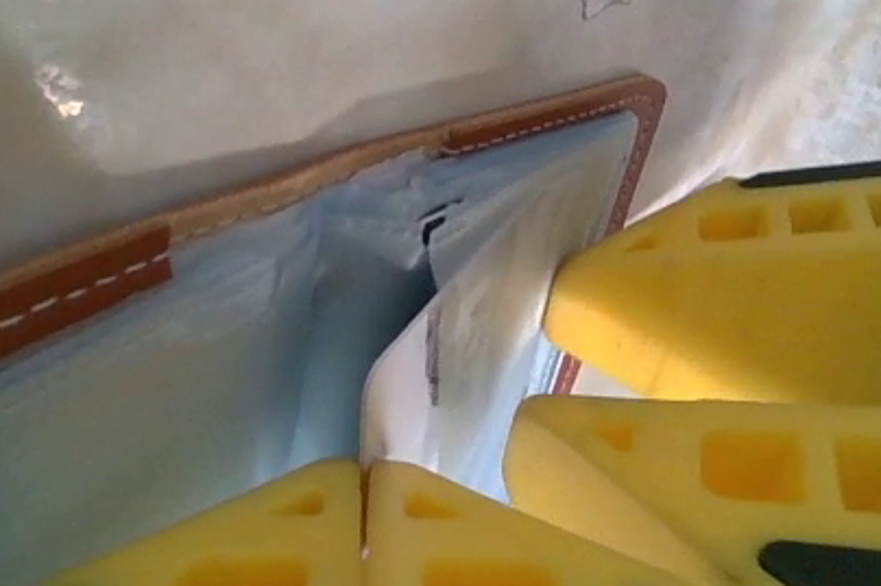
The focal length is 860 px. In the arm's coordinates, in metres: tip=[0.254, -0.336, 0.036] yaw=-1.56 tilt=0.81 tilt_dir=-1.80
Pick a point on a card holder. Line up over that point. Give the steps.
Card holder: at (182, 358)
Where the gripper would land: (271, 424)
Offset right in the picture ≈ -0.010 m
Offset up in the picture ≈ 0.017 m
Picture right, in the arm's axes = (cos(yaw), sin(yaw)) = (cos(-1.56), sin(-1.56)) = (0.011, -1.000)
Picture up, in the arm's axes = (-sin(yaw), cos(yaw)) = (1.000, 0.011)
Move = offset right × picture right + offset up × picture up = -0.010 × (0.011, -1.000) + 0.017 × (1.000, 0.011) = (0.017, 0.010) m
New position = tip + move = (0.254, -0.336) + (0.017, 0.010) = (0.271, -0.326) m
Length of the move = √(0.017² + 0.010²) = 0.01972 m
Lined up before the move (within 0.02 m)? 0.01972 < 0.02, so yes
